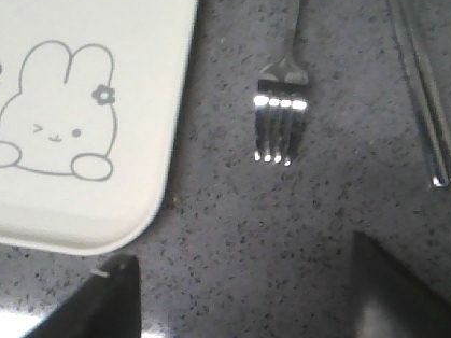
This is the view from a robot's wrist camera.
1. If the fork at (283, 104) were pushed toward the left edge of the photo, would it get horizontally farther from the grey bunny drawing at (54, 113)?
no
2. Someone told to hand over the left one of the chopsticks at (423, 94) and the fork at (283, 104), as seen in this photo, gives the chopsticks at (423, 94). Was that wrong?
yes
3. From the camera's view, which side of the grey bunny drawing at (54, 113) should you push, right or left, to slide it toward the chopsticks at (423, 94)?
left
